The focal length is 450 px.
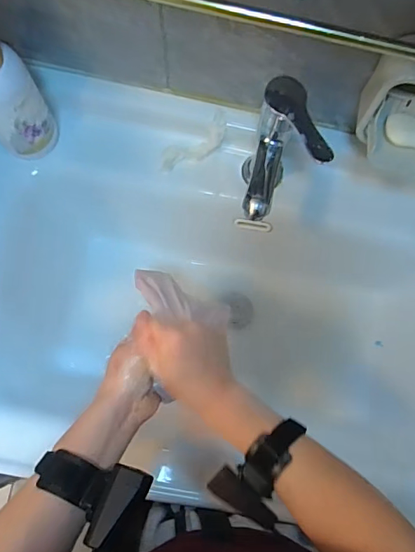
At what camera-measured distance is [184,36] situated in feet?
1.69

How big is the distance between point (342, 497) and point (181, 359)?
186mm

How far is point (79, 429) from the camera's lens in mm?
402

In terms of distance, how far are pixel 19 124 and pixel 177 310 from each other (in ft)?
0.91

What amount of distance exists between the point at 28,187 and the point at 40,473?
39.4 centimetres

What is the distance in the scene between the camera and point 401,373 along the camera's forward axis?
0.66 meters

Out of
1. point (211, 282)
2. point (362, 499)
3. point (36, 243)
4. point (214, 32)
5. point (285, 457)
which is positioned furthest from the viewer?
point (211, 282)

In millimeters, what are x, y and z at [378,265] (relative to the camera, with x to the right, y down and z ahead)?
(281, -14, 719)

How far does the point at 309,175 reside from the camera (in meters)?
0.63

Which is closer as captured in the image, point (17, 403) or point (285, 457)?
point (285, 457)

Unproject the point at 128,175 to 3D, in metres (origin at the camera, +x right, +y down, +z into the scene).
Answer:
(-0.114, -0.142, 0.689)

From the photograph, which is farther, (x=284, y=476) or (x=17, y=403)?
(x=17, y=403)

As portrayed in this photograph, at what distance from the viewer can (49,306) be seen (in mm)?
661

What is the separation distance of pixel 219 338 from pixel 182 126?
14.23 inches

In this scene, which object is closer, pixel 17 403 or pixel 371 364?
pixel 17 403

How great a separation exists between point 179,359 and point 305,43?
0.36 metres

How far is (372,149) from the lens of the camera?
47.9 cm

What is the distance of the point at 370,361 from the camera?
70.0 cm

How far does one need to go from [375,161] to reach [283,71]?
0.15 metres

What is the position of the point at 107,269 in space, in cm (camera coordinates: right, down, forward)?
(-15.3, -0.5, 70.7)

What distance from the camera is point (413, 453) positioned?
1.892 ft

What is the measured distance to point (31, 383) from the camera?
0.62 m

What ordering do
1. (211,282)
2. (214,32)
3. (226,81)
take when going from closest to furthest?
(214,32), (226,81), (211,282)
